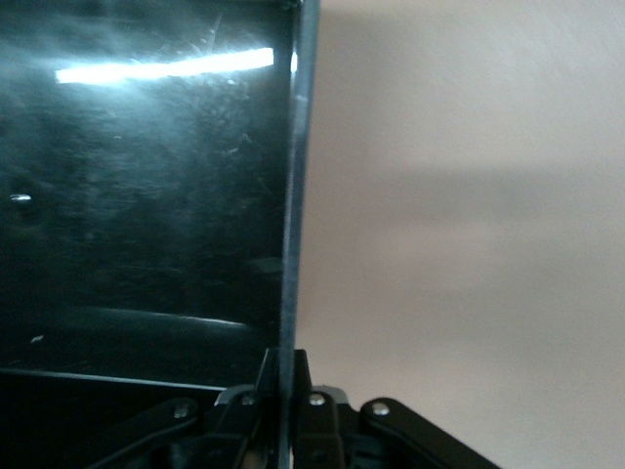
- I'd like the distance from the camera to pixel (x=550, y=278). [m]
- Approx. 0.235 m.
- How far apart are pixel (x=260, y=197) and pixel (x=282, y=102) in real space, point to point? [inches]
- Approx. 2.1 in.
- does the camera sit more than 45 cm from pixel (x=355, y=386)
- No.
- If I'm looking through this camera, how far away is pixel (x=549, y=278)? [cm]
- Approx. 23.5 cm.
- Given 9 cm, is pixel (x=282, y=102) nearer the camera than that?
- No.
